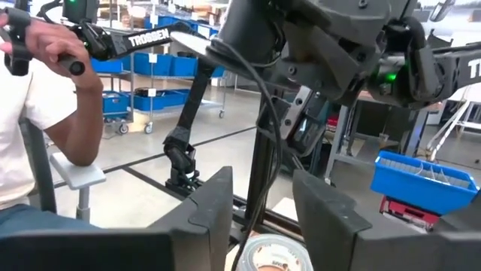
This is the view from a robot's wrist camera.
Q1. What's the left-right separation from the fingertips to the tape roll?
A1. Right by 1.8 inches.

Q2. How far ahead of your fingertips is the tape roll, counting only the way the gripper faces?
A2. 9.5 inches.

Q3. Should the gripper go up or down in the onboard camera view so it's aimed squarely at the tape roll?
A3. Down.

